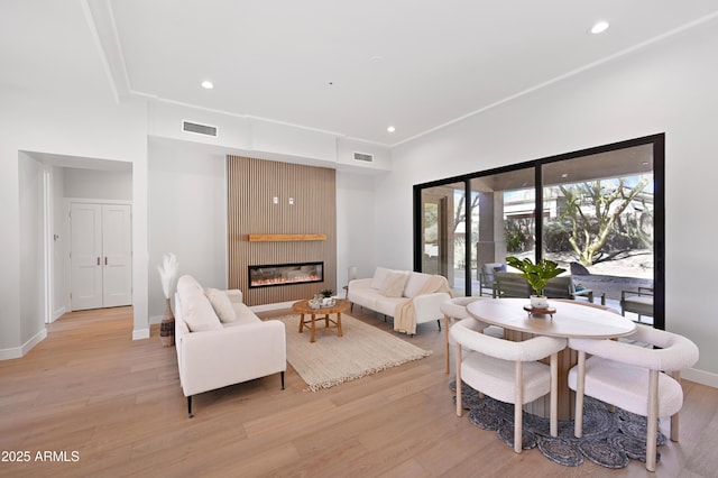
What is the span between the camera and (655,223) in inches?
125

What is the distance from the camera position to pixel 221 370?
2.56 m

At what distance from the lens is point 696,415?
238 centimetres

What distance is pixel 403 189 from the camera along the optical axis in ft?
21.4

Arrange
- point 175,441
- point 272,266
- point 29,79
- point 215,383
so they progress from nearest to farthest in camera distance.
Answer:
point 175,441, point 215,383, point 29,79, point 272,266

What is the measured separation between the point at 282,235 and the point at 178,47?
3.40 meters

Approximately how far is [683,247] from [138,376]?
5.63 metres

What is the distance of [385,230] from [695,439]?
544cm

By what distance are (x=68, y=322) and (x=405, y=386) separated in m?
5.63

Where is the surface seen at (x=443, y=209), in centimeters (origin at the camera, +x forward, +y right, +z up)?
(588, 165, 58)

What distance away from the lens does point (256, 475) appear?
1.83 metres

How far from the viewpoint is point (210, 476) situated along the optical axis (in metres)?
1.82

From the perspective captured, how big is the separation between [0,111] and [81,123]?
2.30 feet

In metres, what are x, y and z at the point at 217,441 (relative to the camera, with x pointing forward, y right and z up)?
(2.13, -1.00, -1.43)

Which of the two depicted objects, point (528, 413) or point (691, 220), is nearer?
point (528, 413)

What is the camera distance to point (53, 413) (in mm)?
2475

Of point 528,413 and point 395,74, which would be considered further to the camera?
point 395,74

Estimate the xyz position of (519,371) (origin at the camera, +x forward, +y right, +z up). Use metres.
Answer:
(2.01, 1.07, -0.88)

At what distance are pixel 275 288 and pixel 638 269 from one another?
5487 millimetres

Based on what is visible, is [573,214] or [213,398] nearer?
[213,398]

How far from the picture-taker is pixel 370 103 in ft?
14.9

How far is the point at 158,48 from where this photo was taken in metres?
3.17

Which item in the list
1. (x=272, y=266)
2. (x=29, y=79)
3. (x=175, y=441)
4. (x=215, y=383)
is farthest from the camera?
(x=272, y=266)
